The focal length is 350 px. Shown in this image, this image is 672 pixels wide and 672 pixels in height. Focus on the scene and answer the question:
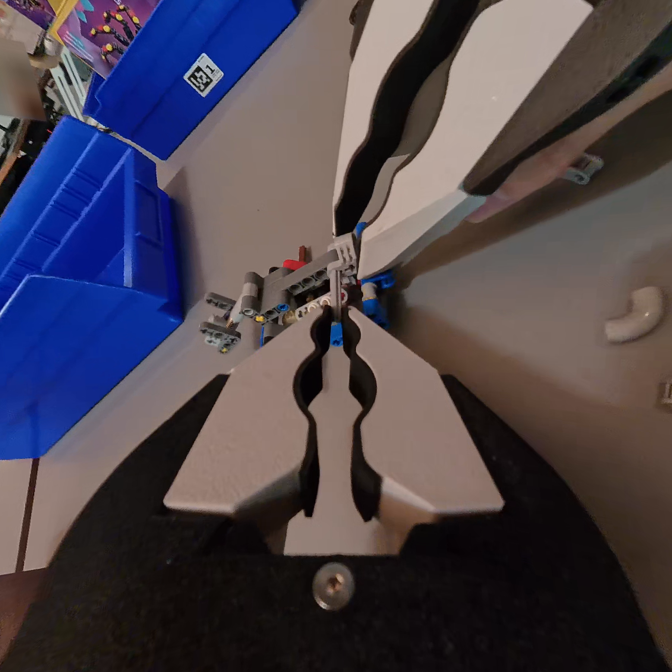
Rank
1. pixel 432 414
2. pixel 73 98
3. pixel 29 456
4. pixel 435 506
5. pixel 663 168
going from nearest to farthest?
1. pixel 435 506
2. pixel 432 414
3. pixel 663 168
4. pixel 29 456
5. pixel 73 98

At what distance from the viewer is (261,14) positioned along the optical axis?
0.41 m

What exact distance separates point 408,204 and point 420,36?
4.5 cm

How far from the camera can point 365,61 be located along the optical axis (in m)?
0.12

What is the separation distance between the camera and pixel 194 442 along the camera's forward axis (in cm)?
7.6

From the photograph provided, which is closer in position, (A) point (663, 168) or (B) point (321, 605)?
(B) point (321, 605)

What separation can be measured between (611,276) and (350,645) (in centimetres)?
14.1

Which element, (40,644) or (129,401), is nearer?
(40,644)

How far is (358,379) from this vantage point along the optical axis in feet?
0.34

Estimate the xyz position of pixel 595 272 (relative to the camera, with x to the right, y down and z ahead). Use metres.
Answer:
(0.095, -0.023, 0.128)

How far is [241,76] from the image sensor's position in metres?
0.46

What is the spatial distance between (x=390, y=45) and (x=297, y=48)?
0.909 feet

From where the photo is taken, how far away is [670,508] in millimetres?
98

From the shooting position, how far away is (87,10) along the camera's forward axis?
398 mm

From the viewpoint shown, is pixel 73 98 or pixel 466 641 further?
pixel 73 98

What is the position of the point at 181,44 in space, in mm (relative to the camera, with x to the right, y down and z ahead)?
(-176, -332, 409)

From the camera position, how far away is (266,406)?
86 millimetres

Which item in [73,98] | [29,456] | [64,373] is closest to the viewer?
[64,373]

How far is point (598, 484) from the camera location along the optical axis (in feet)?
0.35

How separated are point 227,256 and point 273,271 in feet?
0.38

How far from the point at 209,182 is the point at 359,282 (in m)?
0.26

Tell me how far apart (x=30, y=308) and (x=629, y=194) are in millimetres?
317

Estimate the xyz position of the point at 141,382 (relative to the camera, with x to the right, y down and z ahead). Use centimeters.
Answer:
(-16.8, 4.1, 29.9)
